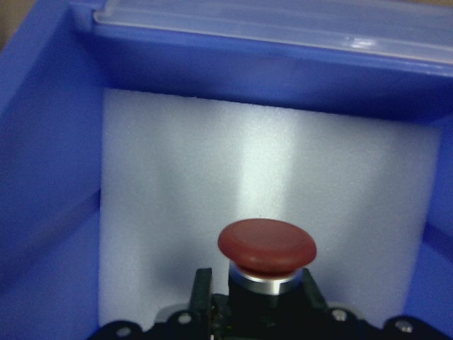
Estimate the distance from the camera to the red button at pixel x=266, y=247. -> Roughly 5.2 in.
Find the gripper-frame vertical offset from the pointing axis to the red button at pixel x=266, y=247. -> Up by 1.2 in.
